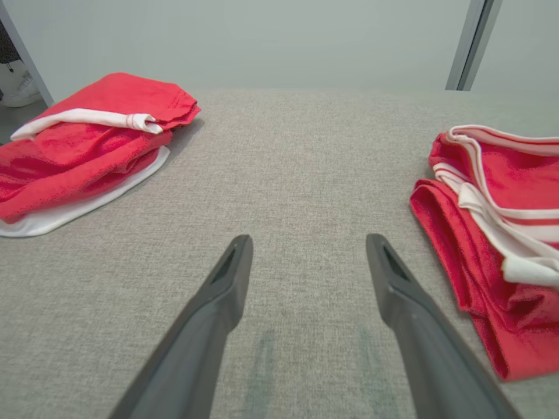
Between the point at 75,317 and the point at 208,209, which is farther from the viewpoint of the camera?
the point at 208,209

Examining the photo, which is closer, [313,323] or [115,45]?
[313,323]

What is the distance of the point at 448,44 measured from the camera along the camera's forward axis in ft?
1.797

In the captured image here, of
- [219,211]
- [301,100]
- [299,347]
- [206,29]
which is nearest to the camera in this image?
[299,347]

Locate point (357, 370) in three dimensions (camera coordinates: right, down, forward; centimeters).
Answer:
(3.5, 7.4, 12.8)

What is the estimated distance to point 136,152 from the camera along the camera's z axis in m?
0.219

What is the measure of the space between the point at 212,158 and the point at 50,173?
10.9 cm

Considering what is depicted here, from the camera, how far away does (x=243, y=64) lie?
626 millimetres

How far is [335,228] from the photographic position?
0.596 feet

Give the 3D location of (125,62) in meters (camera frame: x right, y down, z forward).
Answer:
(-0.334, -0.321, 0.650)

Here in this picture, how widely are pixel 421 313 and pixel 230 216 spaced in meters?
0.150

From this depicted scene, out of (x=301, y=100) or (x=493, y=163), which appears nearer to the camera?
(x=493, y=163)

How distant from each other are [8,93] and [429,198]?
1923 mm

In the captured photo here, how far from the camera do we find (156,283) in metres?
0.170

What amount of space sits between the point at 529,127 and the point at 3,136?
1589 millimetres

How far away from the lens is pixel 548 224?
0.118m

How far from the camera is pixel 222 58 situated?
0.621 meters

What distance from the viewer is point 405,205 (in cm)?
18.9

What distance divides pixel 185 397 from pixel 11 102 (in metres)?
1.912

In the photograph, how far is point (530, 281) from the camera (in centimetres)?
11.0

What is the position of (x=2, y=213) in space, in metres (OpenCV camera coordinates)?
(-0.175, 0.002, 0.195)

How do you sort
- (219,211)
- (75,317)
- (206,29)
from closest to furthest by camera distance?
(75,317)
(219,211)
(206,29)
